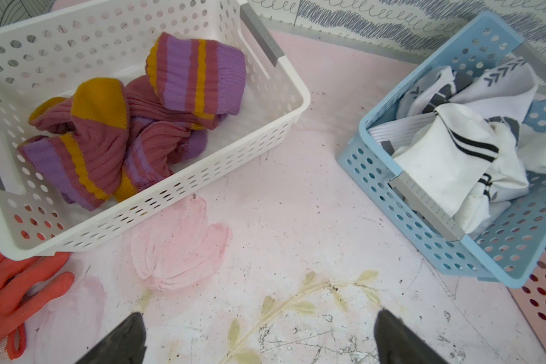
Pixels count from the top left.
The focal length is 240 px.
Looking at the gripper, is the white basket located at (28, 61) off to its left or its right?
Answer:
left
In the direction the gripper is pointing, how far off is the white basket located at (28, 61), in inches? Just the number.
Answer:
8.8
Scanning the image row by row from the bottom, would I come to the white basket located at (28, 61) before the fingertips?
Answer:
no
